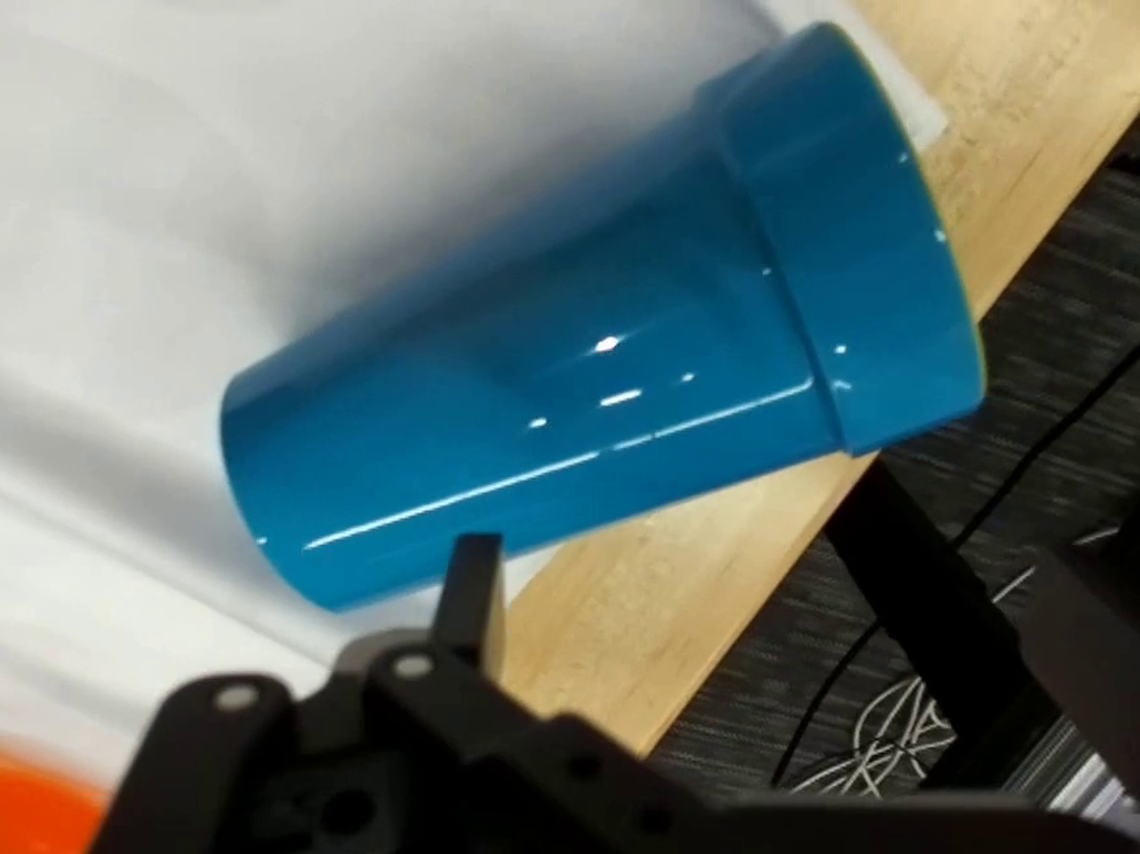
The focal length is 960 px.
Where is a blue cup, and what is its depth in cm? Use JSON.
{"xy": [703, 329], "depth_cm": 18.1}
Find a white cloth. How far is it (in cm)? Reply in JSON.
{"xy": [160, 172], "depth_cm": 23.8}
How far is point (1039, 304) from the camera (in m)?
1.34
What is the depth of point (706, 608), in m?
0.31
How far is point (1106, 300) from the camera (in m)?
1.34
